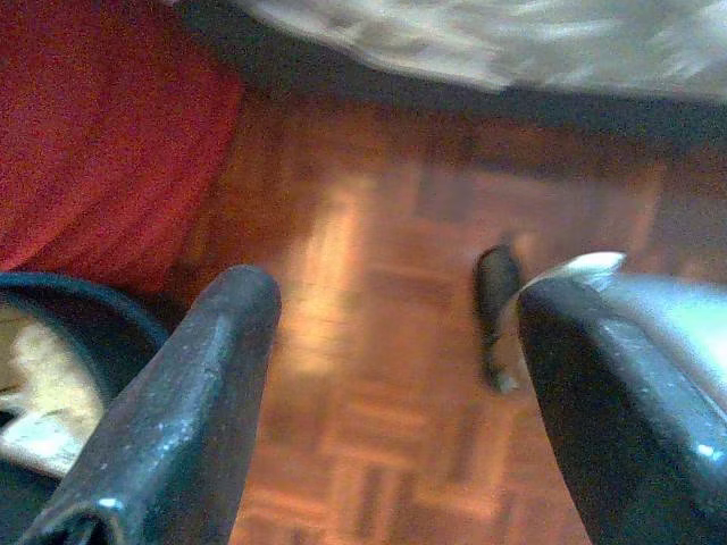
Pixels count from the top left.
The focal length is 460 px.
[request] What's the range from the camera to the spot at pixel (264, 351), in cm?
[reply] The camera is 8.7cm from the spot at pixel (264, 351).
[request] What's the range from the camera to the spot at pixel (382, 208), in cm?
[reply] The camera is 65.1cm from the spot at pixel (382, 208).
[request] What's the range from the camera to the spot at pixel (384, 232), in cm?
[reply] The camera is 65.4cm from the spot at pixel (384, 232).
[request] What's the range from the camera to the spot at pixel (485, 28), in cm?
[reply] The camera is 33.4cm from the spot at pixel (485, 28).
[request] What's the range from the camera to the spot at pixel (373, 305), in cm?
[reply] The camera is 66.3cm from the spot at pixel (373, 305).
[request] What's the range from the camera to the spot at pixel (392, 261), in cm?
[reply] The camera is 65.6cm from the spot at pixel (392, 261).
